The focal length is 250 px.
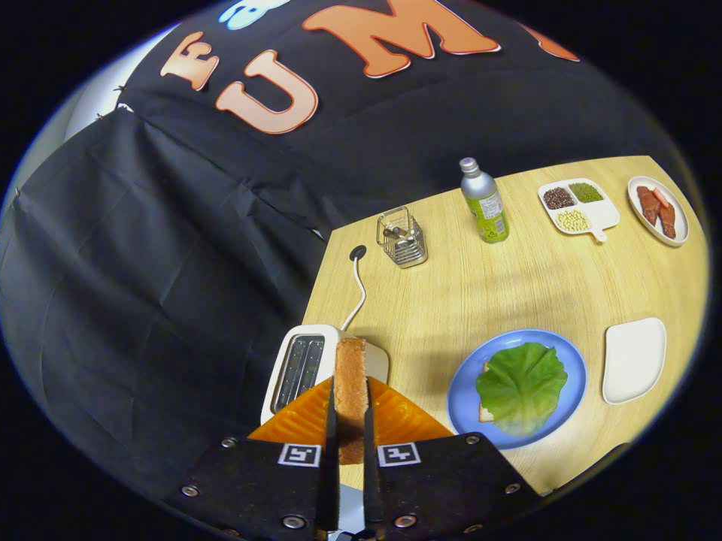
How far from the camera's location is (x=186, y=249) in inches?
29.68

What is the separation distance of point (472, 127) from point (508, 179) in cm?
18.3

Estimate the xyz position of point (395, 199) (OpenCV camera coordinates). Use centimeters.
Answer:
(12.7, -30.1, 87.2)

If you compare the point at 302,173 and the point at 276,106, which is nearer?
the point at 276,106

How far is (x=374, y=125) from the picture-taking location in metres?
0.580

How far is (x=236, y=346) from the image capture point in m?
0.807

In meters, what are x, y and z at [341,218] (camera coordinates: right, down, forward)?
(-0.083, -0.264, 1.061)

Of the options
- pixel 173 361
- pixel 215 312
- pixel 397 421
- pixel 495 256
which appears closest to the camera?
pixel 397 421

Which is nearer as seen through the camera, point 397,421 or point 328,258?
point 397,421

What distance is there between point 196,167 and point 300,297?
803 millimetres

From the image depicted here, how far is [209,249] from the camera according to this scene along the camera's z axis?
0.821m

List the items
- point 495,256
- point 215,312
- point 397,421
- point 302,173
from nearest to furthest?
point 397,421, point 495,256, point 215,312, point 302,173

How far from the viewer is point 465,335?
0.378 metres

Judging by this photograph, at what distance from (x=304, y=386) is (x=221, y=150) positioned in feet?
3.250

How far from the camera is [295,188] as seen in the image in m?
0.967

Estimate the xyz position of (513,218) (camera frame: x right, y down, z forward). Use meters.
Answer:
(0.331, -0.133, 0.452)

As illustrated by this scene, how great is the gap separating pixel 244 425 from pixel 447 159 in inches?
49.79

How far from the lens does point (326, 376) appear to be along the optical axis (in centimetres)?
27.5

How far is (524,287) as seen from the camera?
0.359 m

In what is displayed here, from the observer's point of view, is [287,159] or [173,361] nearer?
[173,361]

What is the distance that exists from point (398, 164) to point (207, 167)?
0.762 m

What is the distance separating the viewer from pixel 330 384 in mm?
124

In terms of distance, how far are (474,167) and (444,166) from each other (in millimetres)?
378
